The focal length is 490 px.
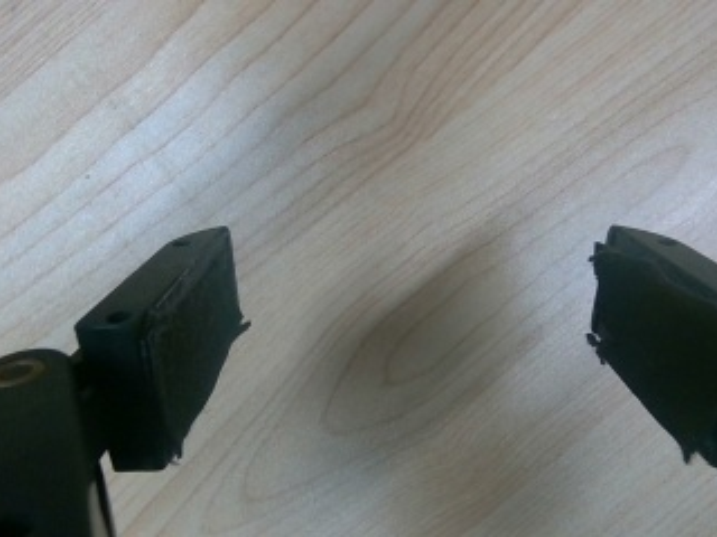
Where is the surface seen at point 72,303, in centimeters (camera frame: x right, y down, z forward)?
(-8.1, 1.0, 14.1)

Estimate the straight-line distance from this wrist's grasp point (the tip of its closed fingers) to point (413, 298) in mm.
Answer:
31

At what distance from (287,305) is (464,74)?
0.267 feet

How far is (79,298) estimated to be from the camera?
0.141m

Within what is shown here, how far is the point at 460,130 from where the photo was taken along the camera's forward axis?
13.4 cm

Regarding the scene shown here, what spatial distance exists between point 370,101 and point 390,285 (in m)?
0.052

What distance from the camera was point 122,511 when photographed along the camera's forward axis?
0.459 feet

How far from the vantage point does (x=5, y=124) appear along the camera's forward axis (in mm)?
143

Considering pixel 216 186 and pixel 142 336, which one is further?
pixel 216 186

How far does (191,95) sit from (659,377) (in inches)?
5.26

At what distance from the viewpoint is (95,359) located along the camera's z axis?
7.2cm

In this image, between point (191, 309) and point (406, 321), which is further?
point (406, 321)

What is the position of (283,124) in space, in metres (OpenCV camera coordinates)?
(-0.021, -0.041, 0.138)

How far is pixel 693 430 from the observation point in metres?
0.074

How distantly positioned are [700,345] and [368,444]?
0.089 m

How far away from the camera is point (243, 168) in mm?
138

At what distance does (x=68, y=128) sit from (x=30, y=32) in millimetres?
30

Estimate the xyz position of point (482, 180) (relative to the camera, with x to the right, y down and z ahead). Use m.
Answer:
(0.035, -0.025, 0.134)

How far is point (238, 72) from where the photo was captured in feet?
0.455

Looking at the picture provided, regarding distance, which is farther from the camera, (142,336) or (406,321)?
(406,321)

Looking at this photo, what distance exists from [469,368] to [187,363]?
79mm

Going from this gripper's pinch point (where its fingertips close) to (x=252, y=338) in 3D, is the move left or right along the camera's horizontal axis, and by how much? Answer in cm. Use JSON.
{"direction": "left", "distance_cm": 4.0}

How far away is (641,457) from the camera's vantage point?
130 millimetres

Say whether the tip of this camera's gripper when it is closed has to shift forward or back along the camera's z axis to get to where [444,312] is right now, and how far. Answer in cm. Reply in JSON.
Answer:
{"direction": "forward", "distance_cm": 2.7}

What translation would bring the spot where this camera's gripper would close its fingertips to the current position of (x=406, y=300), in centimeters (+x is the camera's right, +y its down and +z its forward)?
(0.3, 1.4, 2.8)
